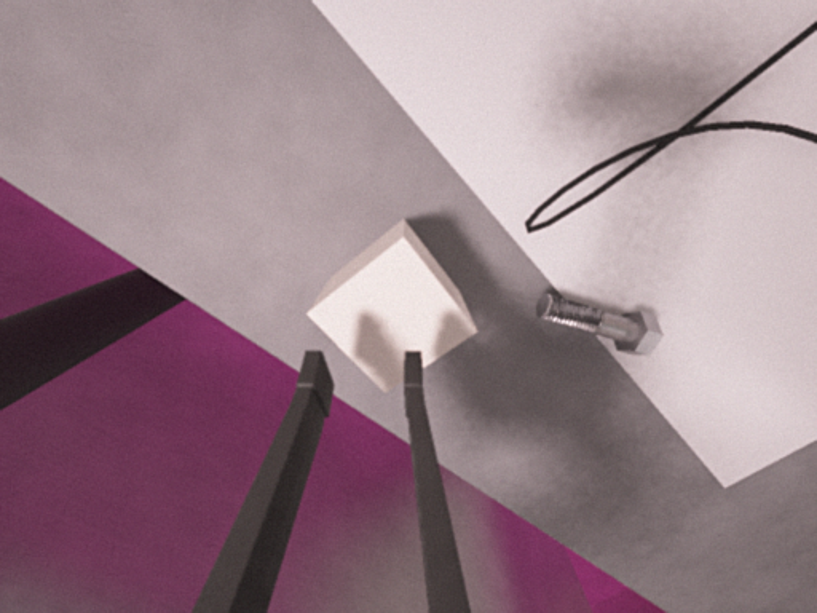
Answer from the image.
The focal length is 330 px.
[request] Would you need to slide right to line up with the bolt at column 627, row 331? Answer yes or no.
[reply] yes
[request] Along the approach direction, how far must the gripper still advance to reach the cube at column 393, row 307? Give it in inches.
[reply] About 1.3 in along the axis.
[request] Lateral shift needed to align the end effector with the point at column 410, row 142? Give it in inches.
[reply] It comes to 0.6 in right.
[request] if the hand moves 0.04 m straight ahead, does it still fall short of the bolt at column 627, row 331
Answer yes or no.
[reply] yes
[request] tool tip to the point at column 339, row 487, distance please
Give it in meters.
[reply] 0.418 m.
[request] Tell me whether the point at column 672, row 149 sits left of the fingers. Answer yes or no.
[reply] no
